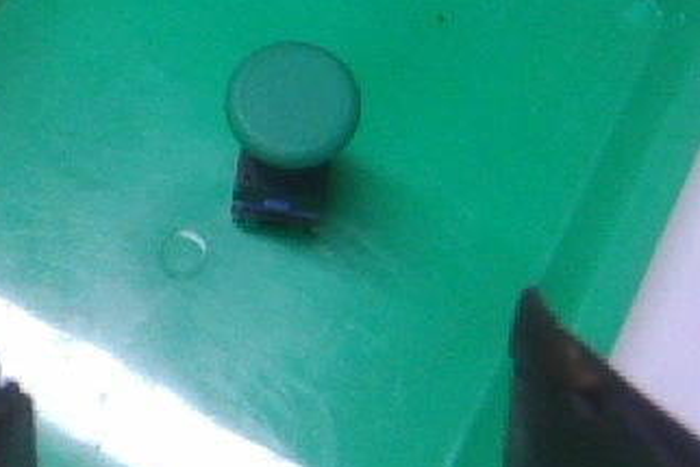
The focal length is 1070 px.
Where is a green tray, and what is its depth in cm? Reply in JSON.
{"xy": [1, 170], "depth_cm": 36.3}
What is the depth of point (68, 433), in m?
0.332
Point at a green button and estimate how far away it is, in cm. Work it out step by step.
Position in the image: (290, 96)
Opposite edges: (227, 105), (359, 105)
Apparent size = 359 − 227 = 132 px
Actual size ≈ 3.7 cm
Depth = focal length × actual size / apparent size = 1070 × 3.7 / 132 = 30.0 cm
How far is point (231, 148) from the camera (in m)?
0.369
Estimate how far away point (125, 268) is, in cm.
35.2
